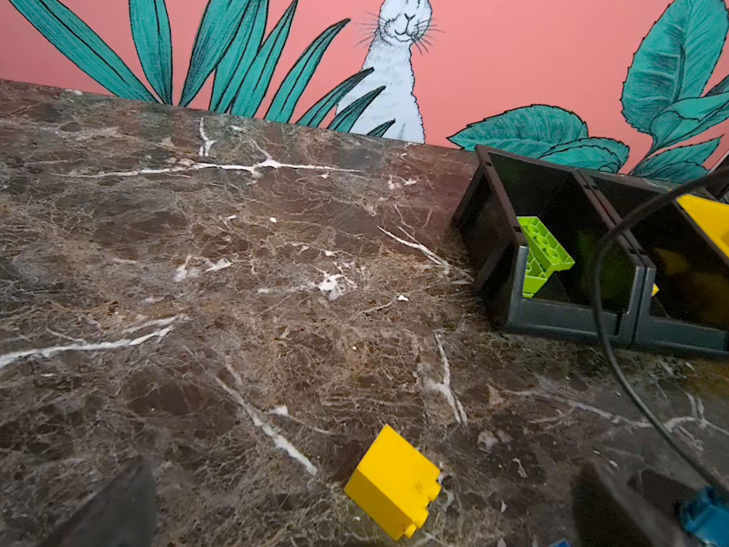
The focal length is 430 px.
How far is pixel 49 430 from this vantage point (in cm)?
23.7

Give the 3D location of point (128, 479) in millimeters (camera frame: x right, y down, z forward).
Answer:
(-49, 39, 90)

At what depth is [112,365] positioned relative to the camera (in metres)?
0.269

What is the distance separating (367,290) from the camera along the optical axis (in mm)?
371

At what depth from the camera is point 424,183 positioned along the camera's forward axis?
50.7 centimetres

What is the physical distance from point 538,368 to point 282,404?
8.46 inches

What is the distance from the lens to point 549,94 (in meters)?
0.609

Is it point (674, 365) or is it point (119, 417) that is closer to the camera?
point (119, 417)

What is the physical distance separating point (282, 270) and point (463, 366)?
0.163m

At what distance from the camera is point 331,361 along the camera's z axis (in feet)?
1.032

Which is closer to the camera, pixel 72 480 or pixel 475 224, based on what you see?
pixel 72 480

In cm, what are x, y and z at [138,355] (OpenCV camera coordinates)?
(-14.6, 4.8, 27.7)

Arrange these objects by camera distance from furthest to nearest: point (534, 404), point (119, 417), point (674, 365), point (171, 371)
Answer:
point (674, 365) > point (534, 404) > point (171, 371) > point (119, 417)

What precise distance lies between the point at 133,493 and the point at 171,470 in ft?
0.572

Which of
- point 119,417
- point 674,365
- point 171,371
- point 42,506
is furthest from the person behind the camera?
point 674,365

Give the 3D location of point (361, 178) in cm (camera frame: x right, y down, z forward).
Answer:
(-0.5, -10.1, 47.8)

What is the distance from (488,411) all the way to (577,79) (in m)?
0.501

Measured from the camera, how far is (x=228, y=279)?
1.103 ft

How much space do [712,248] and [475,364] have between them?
0.916 ft

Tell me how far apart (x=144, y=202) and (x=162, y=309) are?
11.0 centimetres

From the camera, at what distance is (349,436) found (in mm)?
283

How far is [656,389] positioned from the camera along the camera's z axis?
390mm

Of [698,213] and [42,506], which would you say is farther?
[698,213]
